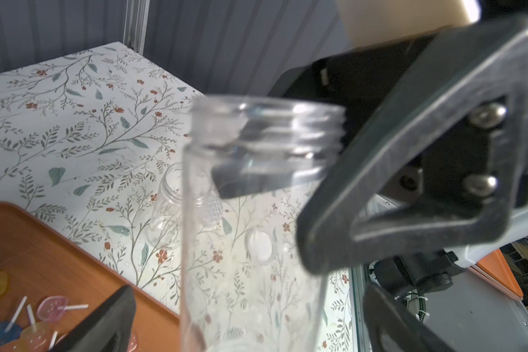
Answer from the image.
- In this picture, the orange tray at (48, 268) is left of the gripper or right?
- Left.
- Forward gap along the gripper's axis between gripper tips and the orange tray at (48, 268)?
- Approx. 11.3 centimetres.
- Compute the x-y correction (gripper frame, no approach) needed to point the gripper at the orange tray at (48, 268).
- Left by 21.7 centimetres and down by 11.9 centimetres.
